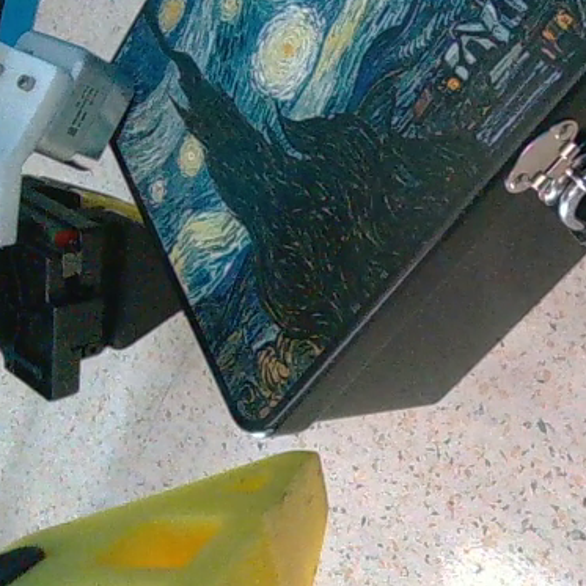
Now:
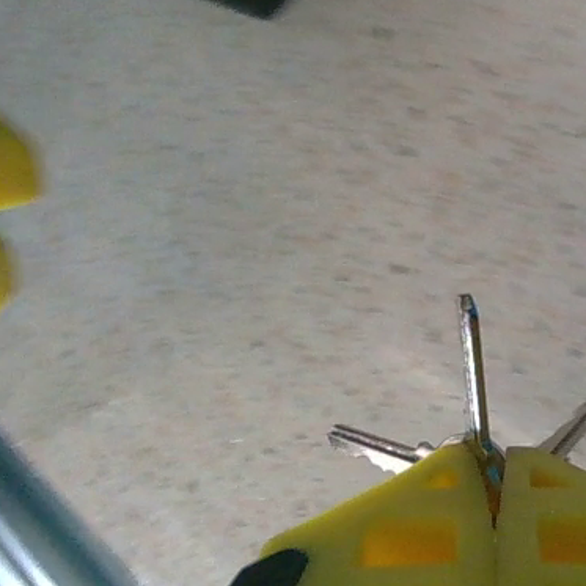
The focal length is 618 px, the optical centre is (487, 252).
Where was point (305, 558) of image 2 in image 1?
on the gripper
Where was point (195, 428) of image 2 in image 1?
out of view
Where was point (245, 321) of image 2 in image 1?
out of view
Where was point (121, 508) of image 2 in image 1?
out of view
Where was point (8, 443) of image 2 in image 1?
out of view
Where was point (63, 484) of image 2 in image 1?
out of view
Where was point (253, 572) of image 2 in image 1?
on the gripper
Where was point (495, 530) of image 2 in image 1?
on the gripper
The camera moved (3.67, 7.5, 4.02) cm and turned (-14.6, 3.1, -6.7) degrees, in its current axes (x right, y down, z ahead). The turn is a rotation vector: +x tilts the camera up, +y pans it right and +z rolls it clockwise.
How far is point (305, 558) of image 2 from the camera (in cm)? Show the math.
Same point in image 1: it moves with the camera, so can't triangulate
Depth by eye ≈ 6.2 cm
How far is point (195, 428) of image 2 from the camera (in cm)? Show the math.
Same point in image 1: out of view, so can't triangulate
Depth by eye ≈ 24.5 cm
